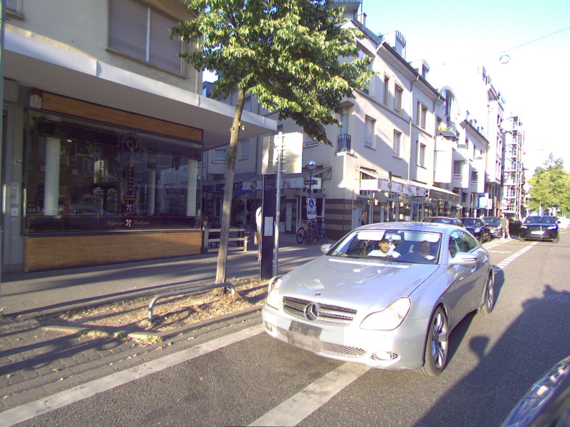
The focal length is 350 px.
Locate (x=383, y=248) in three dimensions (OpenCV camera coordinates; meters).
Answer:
(1.52, 0.53, 5.63)

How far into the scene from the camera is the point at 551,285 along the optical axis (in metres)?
7.92

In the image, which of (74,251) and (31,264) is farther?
(74,251)

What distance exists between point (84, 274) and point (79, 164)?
38.7 feet

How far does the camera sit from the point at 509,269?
1021 cm

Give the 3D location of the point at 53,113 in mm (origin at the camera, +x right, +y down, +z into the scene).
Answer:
(-4867, -2031, 7101)

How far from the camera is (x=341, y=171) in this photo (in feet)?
58.3

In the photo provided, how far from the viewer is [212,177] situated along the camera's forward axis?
97.3 feet

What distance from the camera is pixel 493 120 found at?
46837 millimetres

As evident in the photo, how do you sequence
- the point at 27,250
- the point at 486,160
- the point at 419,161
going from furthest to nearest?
the point at 486,160 → the point at 419,161 → the point at 27,250

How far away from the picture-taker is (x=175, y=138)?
964cm

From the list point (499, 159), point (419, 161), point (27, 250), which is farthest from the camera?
point (499, 159)

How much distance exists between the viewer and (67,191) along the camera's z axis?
62.4 feet

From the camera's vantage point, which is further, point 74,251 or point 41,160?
point 41,160

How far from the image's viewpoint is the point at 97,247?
798 cm

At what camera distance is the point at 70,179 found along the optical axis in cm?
1629

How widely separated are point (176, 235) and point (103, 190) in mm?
9206

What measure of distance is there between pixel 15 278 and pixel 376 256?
6.42 metres

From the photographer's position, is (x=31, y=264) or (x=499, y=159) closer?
(x=31, y=264)

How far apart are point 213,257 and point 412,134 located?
1898 cm

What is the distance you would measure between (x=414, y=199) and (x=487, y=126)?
27.8 m

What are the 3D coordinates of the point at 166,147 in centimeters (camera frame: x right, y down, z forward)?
(-320, -172, 934)

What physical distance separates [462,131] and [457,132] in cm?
197
